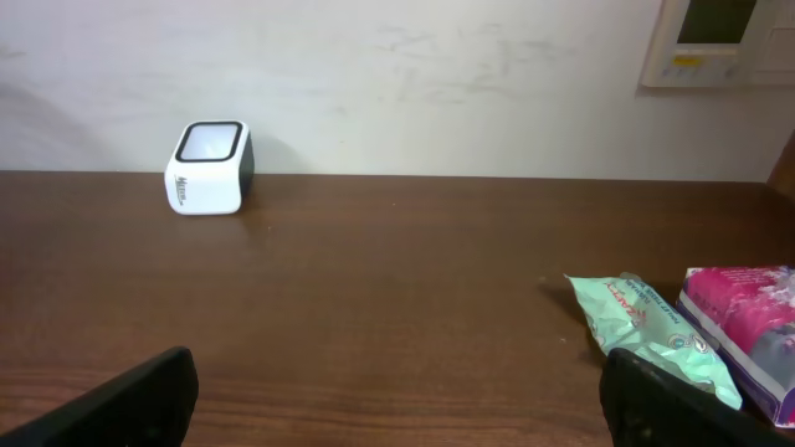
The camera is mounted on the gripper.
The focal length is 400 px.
**Which of the two, the mint-green plastic pouch at 636,323 or the purple-red pack at 735,303, is closer to the fingers of the gripper?**
The mint-green plastic pouch is closer.

